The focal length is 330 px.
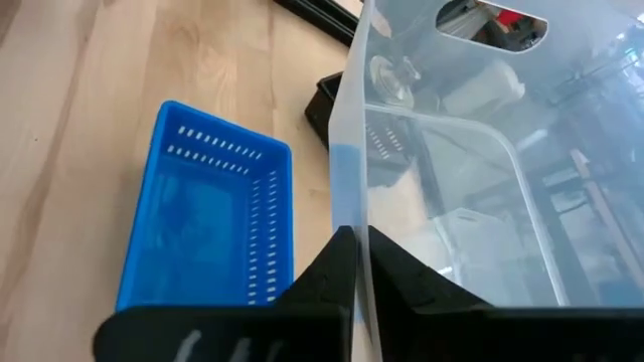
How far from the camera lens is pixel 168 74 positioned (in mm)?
320

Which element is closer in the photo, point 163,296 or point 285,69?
point 163,296

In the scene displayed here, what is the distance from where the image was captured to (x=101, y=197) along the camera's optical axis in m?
0.240

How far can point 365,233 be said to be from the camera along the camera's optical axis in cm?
9.3

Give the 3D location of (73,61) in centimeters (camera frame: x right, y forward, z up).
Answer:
(-20.6, 26.5, 9.9)

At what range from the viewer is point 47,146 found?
9.08 inches

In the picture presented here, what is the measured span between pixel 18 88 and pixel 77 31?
0.077 m

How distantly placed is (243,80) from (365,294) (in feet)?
1.144

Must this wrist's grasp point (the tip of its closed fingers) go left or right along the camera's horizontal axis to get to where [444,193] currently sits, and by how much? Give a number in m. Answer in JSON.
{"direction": "right", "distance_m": 0.076}

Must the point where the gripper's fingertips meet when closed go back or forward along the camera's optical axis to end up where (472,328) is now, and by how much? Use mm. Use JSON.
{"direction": "back", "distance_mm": 71}

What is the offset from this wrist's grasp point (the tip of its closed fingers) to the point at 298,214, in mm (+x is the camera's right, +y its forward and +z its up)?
(-38, 249, -17)

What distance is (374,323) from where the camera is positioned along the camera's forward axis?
0.082 meters

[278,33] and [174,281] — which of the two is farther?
[278,33]

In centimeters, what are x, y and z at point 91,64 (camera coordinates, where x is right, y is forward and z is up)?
(-19.7, 27.3, 10.0)

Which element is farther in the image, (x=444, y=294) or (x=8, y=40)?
(x=8, y=40)

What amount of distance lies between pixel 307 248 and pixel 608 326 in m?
0.321

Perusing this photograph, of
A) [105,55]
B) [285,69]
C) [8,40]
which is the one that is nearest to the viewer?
[8,40]

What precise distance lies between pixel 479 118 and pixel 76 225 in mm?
300

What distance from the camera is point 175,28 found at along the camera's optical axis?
349 mm

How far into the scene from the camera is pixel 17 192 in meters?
0.210

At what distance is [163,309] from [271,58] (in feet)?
1.448

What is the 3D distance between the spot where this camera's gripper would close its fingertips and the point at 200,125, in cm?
18.9

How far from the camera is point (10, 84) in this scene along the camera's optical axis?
23.1 centimetres

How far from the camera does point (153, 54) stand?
12.50 inches

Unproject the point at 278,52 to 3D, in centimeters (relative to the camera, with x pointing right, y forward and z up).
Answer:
(-6.3, 44.9, 17.9)

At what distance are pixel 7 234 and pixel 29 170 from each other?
0.148ft

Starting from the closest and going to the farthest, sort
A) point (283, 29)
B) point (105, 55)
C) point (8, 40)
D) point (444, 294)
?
point (444, 294), point (8, 40), point (105, 55), point (283, 29)
